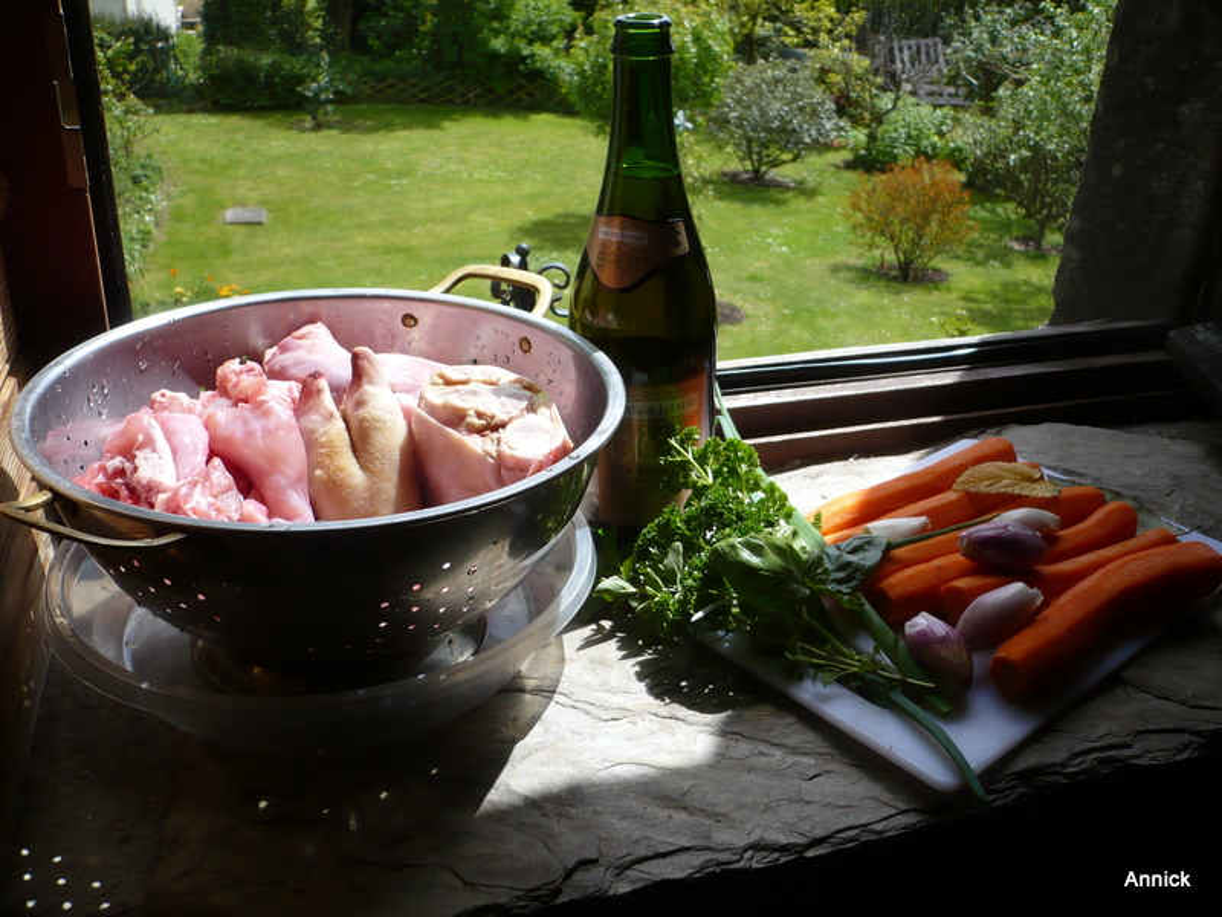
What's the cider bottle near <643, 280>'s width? 7.6 centimeters.
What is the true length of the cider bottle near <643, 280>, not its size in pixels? 28.1 centimeters.
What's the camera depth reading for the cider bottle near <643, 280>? 86.6 centimeters.
